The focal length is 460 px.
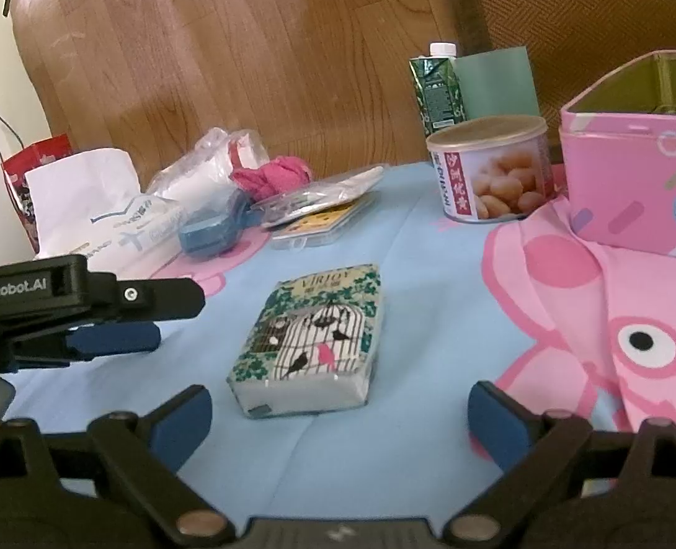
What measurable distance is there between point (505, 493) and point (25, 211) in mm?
729

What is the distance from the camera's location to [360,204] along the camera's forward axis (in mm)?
364

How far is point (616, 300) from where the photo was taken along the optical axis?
164 millimetres

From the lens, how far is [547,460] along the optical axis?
0.226 feet

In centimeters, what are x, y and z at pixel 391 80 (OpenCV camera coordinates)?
(5.9, -21.6, 47.7)

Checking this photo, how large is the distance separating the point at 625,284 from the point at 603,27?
30.7 cm

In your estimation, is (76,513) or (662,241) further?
(662,241)

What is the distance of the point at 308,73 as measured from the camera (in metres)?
0.512

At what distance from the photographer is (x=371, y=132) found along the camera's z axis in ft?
1.698

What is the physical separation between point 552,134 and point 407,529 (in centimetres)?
41.1

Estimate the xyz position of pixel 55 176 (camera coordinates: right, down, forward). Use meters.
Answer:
(-0.245, -0.085, 0.337)

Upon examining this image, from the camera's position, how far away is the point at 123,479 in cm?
6.3

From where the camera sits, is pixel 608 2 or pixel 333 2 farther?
pixel 333 2

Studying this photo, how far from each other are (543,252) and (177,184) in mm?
361

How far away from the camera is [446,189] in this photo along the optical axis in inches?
11.07

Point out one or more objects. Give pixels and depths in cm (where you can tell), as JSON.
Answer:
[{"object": "peanut can", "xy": [489, 175], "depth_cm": 25.7}, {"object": "blue cartoon tablecloth", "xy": [412, 268], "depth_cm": 24.3}, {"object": "green carton", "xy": [436, 88]}, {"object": "brown chair", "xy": [598, 7], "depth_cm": 32.1}, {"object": "small tissue pack", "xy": [312, 342], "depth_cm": 16.3}]

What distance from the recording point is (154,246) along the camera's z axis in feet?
1.254

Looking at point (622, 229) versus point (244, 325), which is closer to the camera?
point (622, 229)
